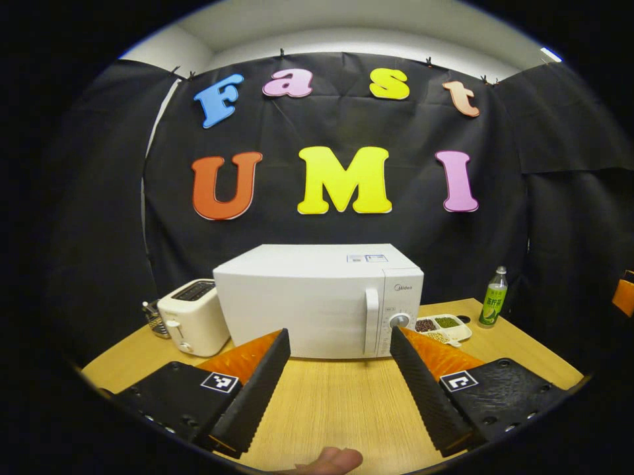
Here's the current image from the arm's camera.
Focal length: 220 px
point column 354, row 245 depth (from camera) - 25.0 in
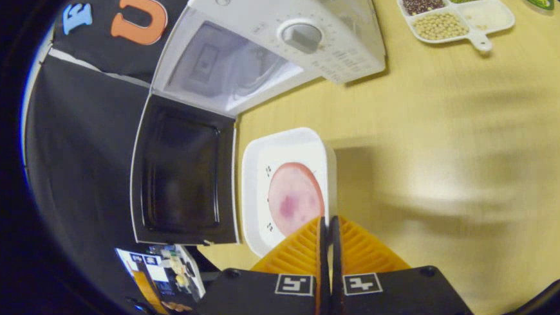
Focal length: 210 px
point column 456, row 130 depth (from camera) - 5.8 in
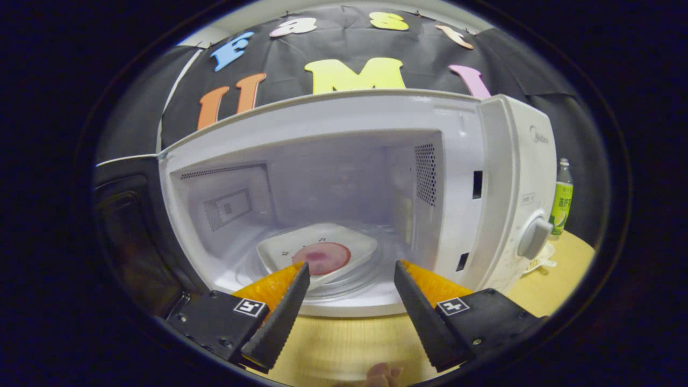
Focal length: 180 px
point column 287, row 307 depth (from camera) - 3.0 in
